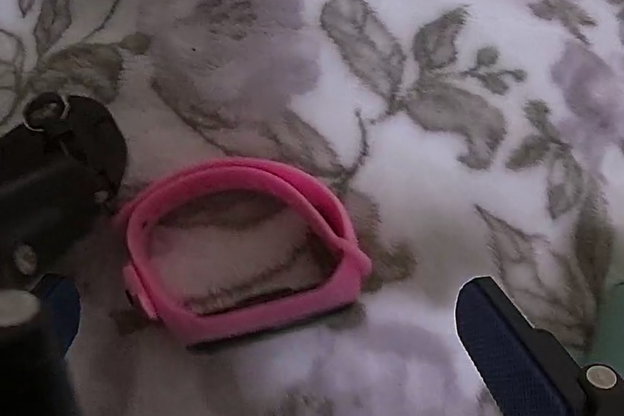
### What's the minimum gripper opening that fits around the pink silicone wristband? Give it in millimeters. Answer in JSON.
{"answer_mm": 60}

